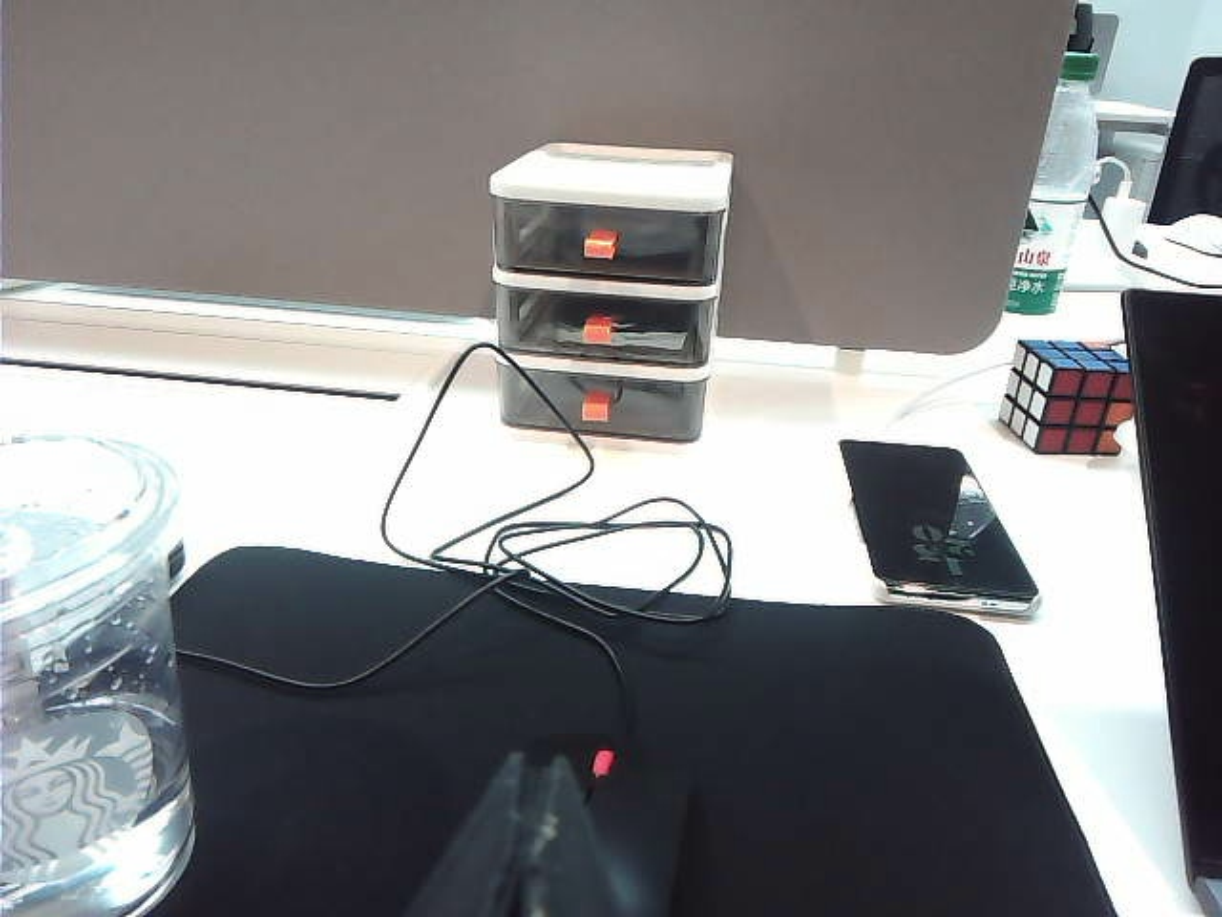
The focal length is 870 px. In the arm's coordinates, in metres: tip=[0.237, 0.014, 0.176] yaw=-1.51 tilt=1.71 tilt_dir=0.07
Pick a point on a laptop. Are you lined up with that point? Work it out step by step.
Laptop: pixel (1173, 329)
Where the gripper would land if lowered vertically: below the image
Offset right in the image ≈ 0.196 m
Offset up in the image ≈ 0.228 m
Image right, in the arm's axes = (cos(yaw), sin(yaw)) = (cos(-1.51), sin(-1.51)) = (0.061, -0.998)
Image up, in the arm's axes = (-sin(yaw), cos(yaw)) = (0.998, 0.061)
Move = offset right × image right + offset up × image up = 0.196 × (0.061, -0.998) + 0.228 × (0.998, 0.061) = (0.239, -0.182) m
Target = tip + move = (0.237, 0.014) + (0.239, -0.182) = (0.476, -0.168) m
Length of the move = √(0.239² + (-0.182)²) = 0.300 m
Lined up (within 0.02 m)? 0.300 ≥ 0.02, so no
